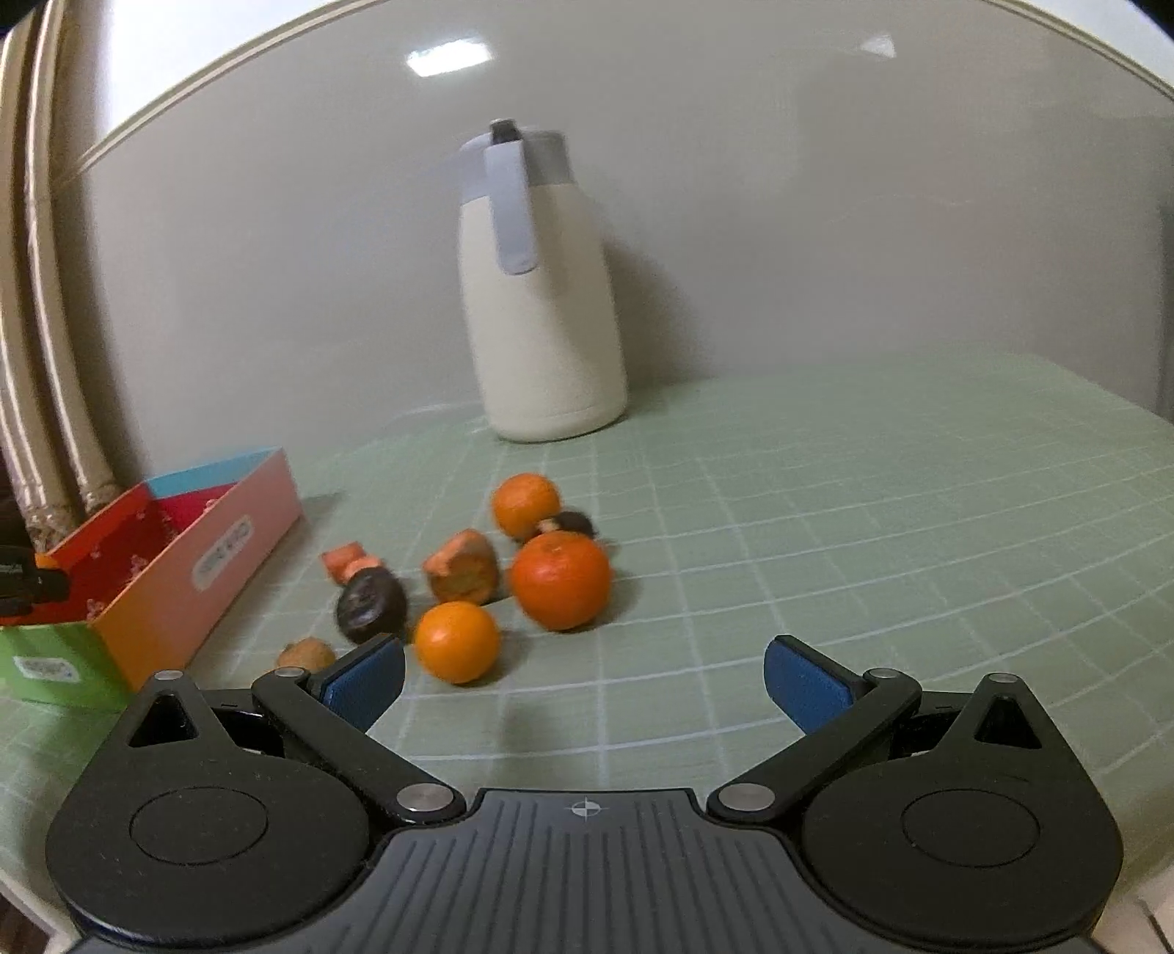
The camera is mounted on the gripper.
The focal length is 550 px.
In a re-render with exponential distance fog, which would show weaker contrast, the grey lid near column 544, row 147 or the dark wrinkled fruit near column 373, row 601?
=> The grey lid
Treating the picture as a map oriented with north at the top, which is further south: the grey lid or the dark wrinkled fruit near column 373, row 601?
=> The dark wrinkled fruit
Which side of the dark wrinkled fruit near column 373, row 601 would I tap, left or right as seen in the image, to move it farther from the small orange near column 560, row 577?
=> Right
